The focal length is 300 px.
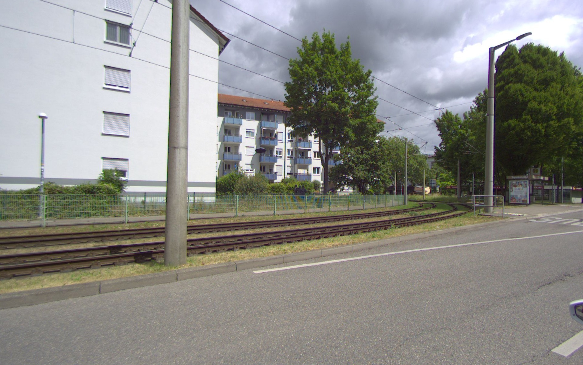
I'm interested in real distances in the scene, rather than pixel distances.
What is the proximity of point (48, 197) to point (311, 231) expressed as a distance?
11331mm

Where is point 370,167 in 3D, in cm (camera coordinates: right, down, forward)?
(853, -185, 3331)

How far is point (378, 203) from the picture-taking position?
27.3 m

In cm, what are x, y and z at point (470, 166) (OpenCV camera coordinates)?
(2850, -286, 4826)

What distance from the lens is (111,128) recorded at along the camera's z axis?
60.9 feet

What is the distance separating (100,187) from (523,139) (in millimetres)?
31201

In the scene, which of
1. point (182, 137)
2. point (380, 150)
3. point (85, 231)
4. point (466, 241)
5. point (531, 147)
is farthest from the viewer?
point (380, 150)

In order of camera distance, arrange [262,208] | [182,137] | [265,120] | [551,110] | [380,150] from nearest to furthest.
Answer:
[182,137] → [262,208] → [551,110] → [380,150] → [265,120]

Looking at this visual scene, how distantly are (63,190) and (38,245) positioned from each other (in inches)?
249

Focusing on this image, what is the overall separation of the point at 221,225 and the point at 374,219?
7.34 m

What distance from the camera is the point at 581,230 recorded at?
10.9 meters

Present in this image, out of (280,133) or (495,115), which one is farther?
(280,133)

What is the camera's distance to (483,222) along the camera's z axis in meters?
12.4

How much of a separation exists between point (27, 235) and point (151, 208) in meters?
6.23

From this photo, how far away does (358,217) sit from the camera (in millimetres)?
15944

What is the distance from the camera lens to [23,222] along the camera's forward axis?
10.1m

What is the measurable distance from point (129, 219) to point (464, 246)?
11.9 metres

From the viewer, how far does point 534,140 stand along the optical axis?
2571cm

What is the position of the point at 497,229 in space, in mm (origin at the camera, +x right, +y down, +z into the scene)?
(7254, 1540, 10654)

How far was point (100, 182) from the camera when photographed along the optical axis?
13.7 meters

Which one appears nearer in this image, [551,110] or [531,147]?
[551,110]

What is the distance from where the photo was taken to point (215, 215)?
14.6m

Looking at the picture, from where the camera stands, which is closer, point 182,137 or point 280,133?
point 182,137
